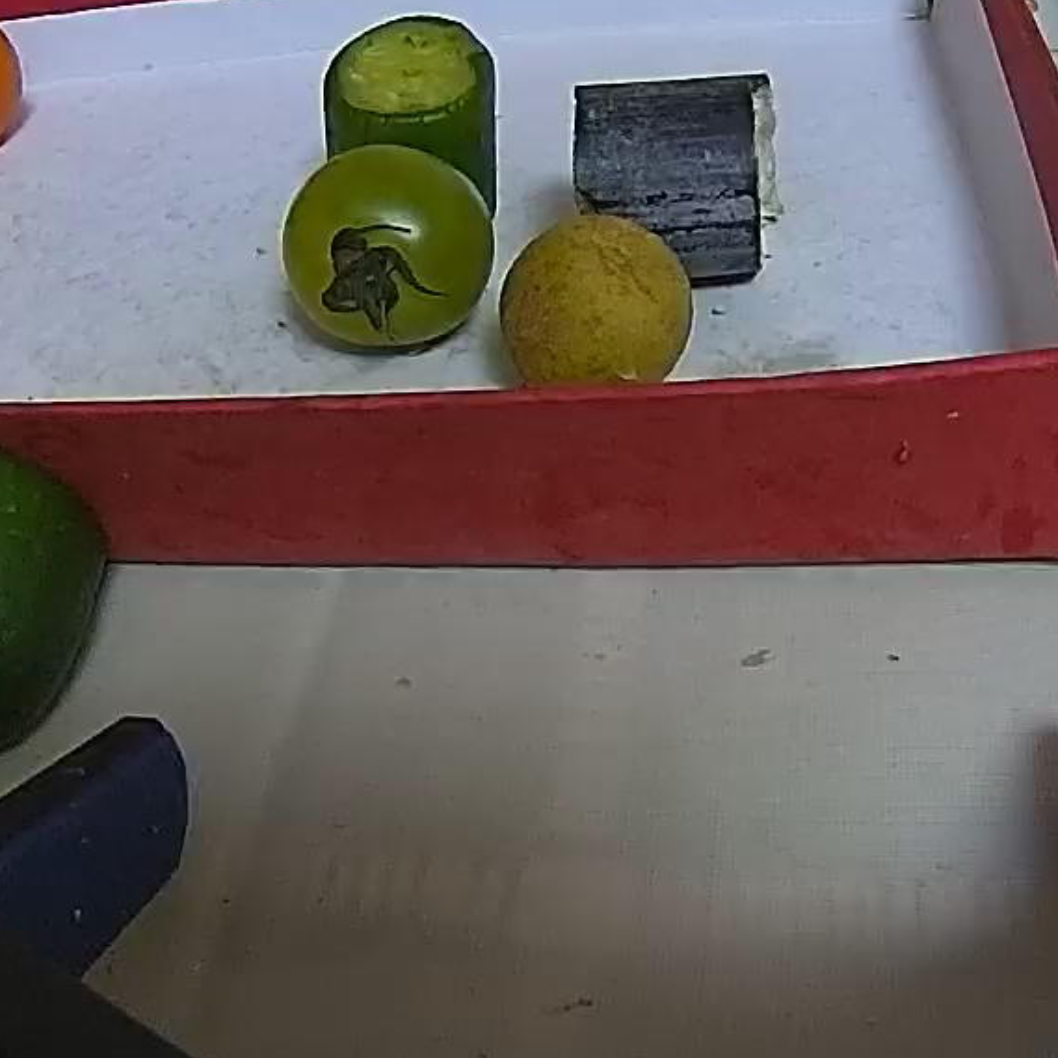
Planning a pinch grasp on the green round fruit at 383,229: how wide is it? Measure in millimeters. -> 34 mm
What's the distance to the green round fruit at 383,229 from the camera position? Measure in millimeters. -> 214 mm
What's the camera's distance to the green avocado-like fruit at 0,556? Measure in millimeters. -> 164 mm
